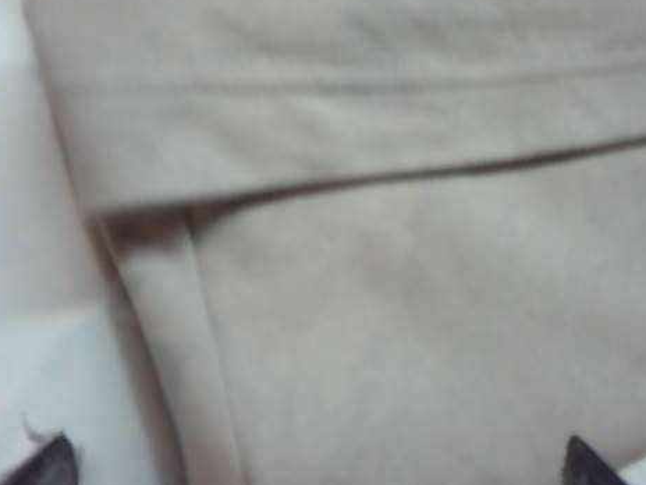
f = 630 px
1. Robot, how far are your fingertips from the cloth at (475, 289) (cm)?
7.3 cm
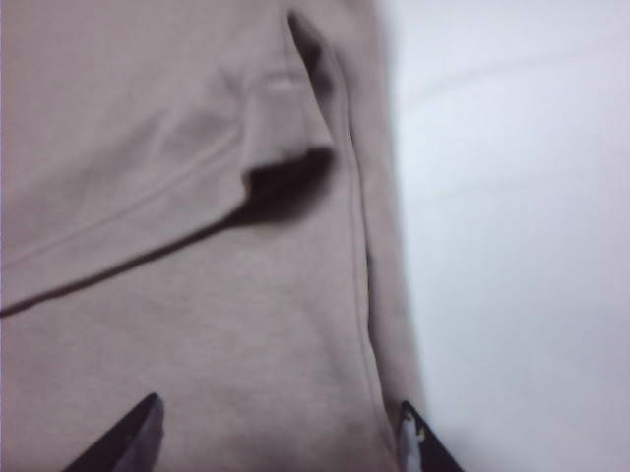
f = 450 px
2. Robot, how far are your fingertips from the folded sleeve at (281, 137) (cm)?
7.5 cm
